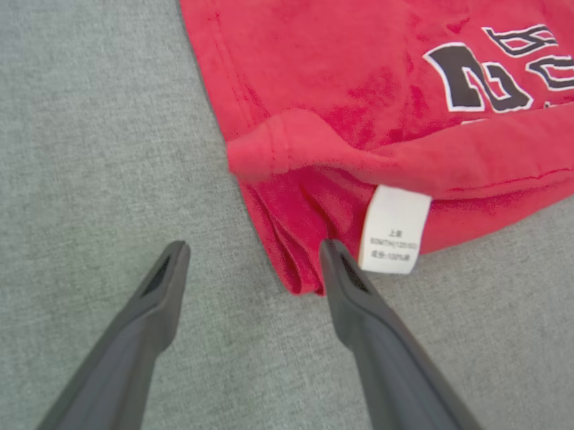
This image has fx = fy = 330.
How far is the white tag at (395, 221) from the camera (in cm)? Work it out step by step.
True size ≈ 3.1 cm
Opposite edges: (383, 272), (403, 189)
Apparent size = sqrt((403 - 383)^2 + (272 - 189)^2) = 85 px
Distance from the camera = focal length * true size / apparent size = 330 * 3.1 / 85 = 12.0 cm
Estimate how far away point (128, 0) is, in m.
0.163
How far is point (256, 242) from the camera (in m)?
0.133
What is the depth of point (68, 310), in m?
0.111
